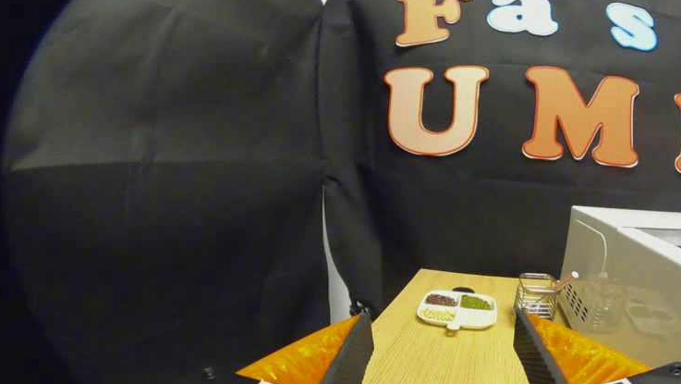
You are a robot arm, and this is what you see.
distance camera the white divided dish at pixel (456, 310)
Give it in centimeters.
About 52.0cm.
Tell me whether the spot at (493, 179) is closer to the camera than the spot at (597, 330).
No.
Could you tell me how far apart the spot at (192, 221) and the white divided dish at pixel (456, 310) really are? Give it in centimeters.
About 58.4cm.
